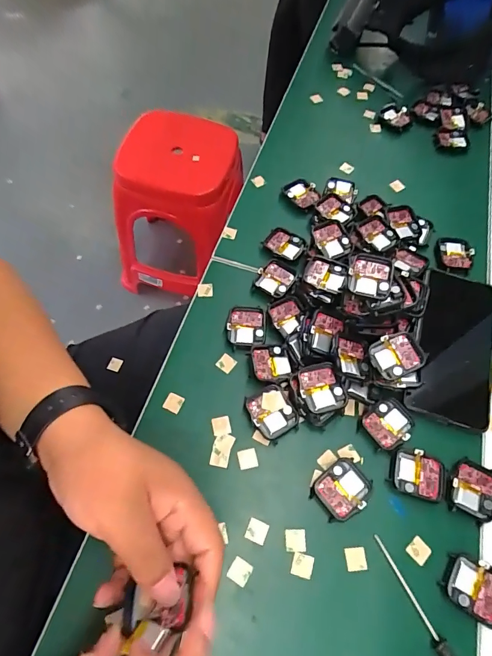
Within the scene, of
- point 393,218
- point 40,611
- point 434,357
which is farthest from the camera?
point 434,357

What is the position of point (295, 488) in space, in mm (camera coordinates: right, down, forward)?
(41, 134, 331)

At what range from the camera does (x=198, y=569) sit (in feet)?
0.822

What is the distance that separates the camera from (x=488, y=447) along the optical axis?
0.346m

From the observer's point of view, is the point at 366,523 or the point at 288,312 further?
the point at 288,312

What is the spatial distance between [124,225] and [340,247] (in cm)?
74.2

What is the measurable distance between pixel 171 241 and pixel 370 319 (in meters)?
1.128

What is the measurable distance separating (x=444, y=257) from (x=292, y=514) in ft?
1.053

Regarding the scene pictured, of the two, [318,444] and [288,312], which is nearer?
[318,444]

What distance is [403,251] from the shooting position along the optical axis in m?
0.434

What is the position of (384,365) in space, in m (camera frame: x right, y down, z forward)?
(0.125, 0.033, 0.357)

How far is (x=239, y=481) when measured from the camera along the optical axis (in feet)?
1.087

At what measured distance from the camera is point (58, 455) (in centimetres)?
25.4

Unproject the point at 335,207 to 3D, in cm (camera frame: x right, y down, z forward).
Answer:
(10.3, -13.8, 45.5)

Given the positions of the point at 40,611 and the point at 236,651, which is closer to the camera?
the point at 236,651

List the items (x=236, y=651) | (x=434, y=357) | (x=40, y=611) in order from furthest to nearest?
(x=434, y=357) > (x=40, y=611) > (x=236, y=651)

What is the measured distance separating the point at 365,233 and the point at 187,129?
31.70 inches

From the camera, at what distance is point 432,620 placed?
11.39 inches

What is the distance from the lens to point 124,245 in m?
1.069

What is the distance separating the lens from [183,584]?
0.809ft

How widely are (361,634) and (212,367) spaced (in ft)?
0.772

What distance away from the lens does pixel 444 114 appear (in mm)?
564

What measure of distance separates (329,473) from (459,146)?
18.90 inches
